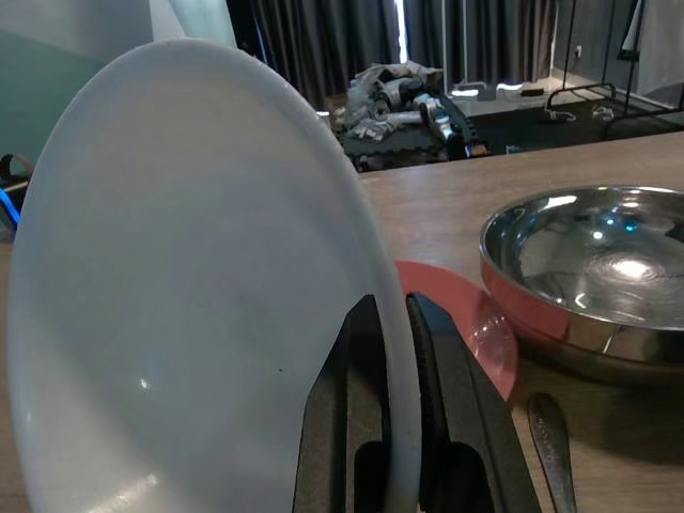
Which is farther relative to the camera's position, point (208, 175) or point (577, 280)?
point (577, 280)

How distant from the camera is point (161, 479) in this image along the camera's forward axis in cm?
14.2

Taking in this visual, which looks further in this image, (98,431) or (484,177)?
(484,177)

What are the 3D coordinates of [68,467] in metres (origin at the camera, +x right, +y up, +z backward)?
(-0.087, -0.068, -0.139)

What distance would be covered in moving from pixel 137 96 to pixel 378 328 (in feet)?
0.29

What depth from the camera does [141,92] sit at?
111 millimetres

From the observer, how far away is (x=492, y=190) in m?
0.53

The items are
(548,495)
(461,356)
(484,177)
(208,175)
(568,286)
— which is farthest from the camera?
(484,177)

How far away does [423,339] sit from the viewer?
3.09 inches

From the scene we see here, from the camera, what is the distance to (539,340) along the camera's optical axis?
24.5 centimetres

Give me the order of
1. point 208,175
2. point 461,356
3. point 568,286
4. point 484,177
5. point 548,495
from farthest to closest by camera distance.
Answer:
point 484,177, point 568,286, point 548,495, point 208,175, point 461,356

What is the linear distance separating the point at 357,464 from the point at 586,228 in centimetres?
31.5

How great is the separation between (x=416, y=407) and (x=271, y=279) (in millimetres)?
71

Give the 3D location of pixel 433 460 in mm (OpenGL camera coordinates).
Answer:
(14, -31, -66)

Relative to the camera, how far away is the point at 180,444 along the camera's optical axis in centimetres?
14.5

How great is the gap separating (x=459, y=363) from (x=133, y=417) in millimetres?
123

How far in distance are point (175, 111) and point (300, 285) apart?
0.188 feet

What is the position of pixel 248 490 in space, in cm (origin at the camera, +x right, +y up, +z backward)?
(-2.8, -7.3, -13.3)

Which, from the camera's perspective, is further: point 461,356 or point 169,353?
point 169,353

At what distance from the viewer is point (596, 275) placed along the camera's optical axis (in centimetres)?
29.5

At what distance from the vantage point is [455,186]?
21.91 inches

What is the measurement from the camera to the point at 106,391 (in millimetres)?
149

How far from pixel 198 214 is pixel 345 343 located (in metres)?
0.08
